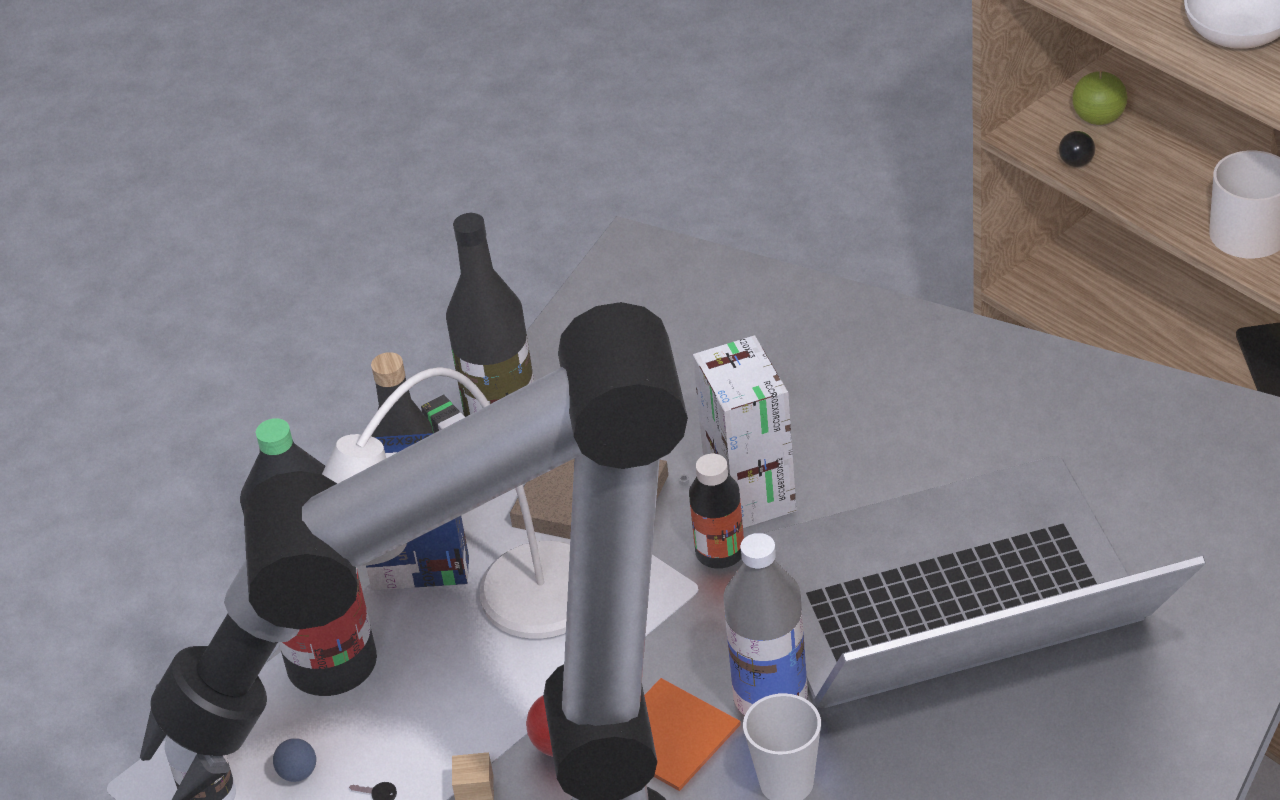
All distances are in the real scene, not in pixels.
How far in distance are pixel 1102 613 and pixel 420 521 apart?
27.77 inches

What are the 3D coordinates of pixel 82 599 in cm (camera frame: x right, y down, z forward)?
(-79.6, 28.5, 386.3)

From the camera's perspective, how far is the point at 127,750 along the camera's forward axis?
365.3 centimetres

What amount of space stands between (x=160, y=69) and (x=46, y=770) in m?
1.570

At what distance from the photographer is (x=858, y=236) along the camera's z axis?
4.285 metres

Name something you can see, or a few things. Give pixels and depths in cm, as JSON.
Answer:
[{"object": "key", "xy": [377, 791], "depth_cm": 247.4}, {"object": "cup", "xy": [783, 744], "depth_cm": 244.5}]

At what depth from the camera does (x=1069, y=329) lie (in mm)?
3349

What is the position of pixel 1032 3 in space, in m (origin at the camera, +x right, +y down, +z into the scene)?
(0.441, -0.445, 3.037)

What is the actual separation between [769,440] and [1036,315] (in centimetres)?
86.0

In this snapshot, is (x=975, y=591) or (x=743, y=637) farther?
(x=975, y=591)

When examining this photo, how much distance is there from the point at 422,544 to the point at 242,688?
45.8 cm

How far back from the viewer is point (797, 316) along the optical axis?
289.6 cm

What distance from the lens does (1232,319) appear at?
3.336m

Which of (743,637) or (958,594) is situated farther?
(958,594)

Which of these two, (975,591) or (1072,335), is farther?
(1072,335)

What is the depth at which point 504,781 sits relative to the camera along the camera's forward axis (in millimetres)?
2476

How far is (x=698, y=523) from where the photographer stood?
102.69 inches

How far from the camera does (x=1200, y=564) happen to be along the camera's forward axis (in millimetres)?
2347
